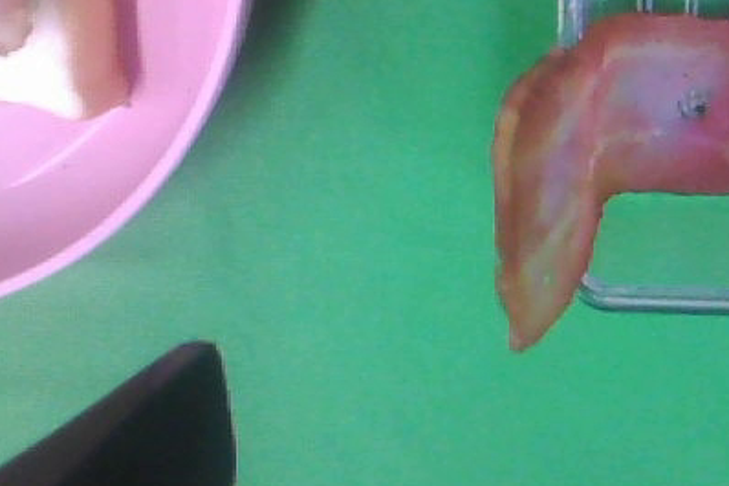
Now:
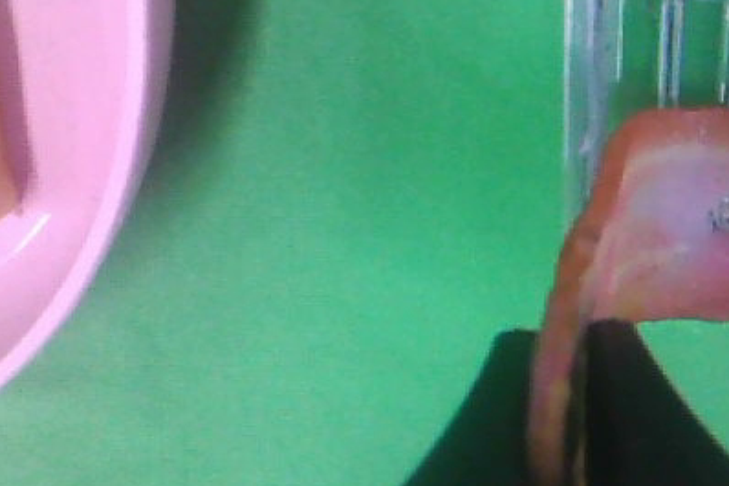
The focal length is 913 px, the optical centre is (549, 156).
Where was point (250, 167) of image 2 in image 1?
[312, 71]
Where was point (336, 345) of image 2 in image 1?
[378, 223]
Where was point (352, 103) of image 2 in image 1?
[395, 16]
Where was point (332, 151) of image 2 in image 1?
[378, 56]
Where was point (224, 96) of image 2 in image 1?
[293, 11]
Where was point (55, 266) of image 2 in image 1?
[162, 139]
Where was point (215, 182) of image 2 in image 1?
[284, 83]
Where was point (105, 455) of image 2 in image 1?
[185, 322]
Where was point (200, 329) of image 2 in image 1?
[268, 209]
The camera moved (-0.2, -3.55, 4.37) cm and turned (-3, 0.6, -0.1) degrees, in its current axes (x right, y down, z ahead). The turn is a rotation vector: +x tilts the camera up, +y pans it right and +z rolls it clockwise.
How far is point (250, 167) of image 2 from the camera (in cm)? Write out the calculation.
Same point in image 1: (312, 71)
Lens distortion: small
With the camera's turn undone = (312, 71) rotated by (3, -0.6, 0.1) degrees = (300, 22)
Parallax in y = 22 − 167 = -145 px
Pixels from centre = 22 − 156 = -134 px
Depth = (focal length × move down − pixels from centre × move ahead) ÷ parallax = (913 × (-3.55) − (-134) × 4.37) ÷ (-145) = (-3241.15 − (-585.58)) ÷ (-145) = -2655.57 ÷ (-145) = 18.3 cm
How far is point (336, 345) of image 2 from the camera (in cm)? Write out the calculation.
Same point in image 1: (378, 223)
Lens distortion: small
With the camera's turn undone = (378, 223) rotated by (3, -0.6, 0.1) degrees = (368, 175)
Parallax in y = 175 − 345 = -170 px
Pixels from centre = 175 − 156 = 19 px
Depth = (focal length × move down − pixels from centre × move ahead) ÷ parallax = (913 × (-3.55) − 19 × 4.37) ÷ (-170) = (-3241.15 − 83.03) ÷ (-170) = -3324.18 ÷ (-170) = 19.6 cm
